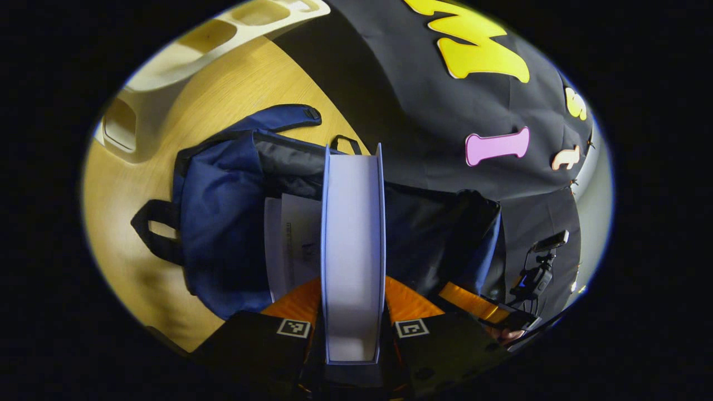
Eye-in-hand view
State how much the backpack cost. Can't tell from the photo.
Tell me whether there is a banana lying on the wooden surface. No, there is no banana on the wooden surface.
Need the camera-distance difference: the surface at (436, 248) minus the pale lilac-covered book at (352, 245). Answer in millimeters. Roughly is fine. The gap is 84 millimeters.
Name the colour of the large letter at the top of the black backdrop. The large letter is yellow.
